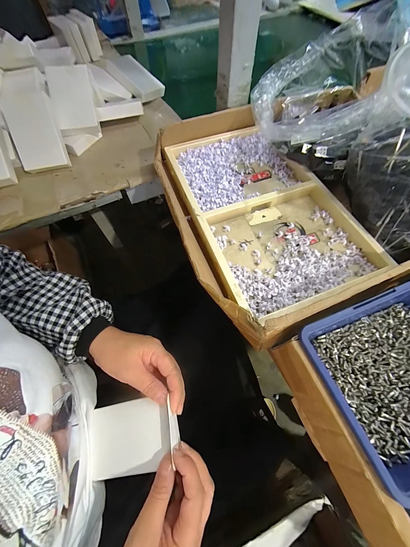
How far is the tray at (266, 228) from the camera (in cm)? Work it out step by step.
Endpoints: (205, 138), (290, 314)
True size ≈ 27.4 cm
Apparent size = sqrt((290 - 205)^2 + (314 - 138)^2) = 195 px
Focal length ≈ 210 px
Depth = focal length * true size / apparent size = 210 * 27.4 / 195 = 29.5 cm
